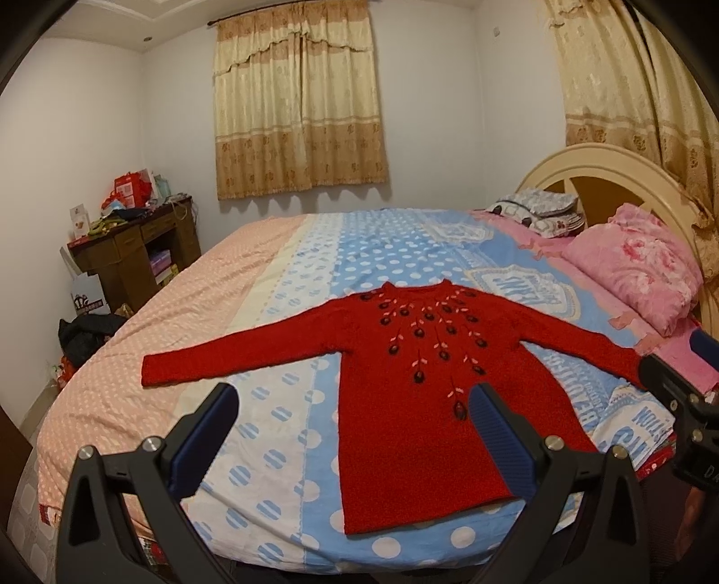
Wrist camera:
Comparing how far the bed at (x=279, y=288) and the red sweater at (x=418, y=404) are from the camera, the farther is the bed.
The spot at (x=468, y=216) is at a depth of 53.6 inches.
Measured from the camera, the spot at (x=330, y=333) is 20.0 inches away.
